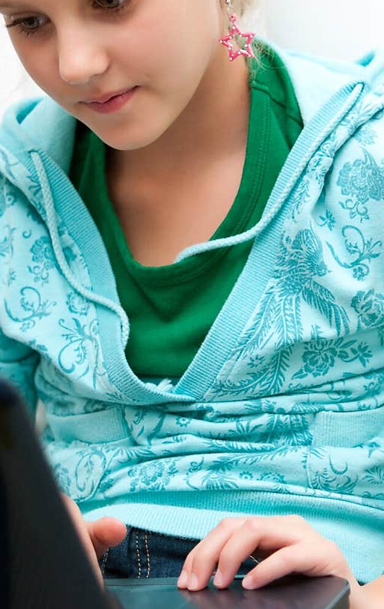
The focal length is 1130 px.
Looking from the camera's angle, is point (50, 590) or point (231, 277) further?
point (231, 277)

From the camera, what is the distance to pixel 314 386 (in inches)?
34.3

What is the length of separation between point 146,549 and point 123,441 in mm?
104

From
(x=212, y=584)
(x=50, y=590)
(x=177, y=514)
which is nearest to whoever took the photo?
(x=50, y=590)

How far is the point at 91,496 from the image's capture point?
90 cm

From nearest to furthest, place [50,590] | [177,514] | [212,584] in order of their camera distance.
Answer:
[50,590]
[212,584]
[177,514]

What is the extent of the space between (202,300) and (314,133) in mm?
158

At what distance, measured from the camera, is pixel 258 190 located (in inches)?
35.5

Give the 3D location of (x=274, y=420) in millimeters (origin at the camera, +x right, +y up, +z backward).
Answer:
(63, -88, -862)

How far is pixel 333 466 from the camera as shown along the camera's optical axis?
851mm

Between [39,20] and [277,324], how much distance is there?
0.94 feet

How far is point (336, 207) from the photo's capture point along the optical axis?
0.87m

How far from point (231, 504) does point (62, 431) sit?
0.59 feet

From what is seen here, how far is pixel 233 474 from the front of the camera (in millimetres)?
857

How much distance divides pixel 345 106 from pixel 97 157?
0.73ft

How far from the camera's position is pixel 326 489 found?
2.83ft

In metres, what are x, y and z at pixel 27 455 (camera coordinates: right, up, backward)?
(-0.05, -0.05, -0.35)

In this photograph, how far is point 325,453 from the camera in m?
0.85

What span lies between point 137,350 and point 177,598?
27cm

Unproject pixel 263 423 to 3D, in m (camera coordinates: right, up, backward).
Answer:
(0.05, -0.09, -0.86)

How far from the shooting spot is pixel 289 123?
925 mm

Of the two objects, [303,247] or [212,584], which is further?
[303,247]

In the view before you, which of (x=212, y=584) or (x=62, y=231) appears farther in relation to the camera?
(x=62, y=231)
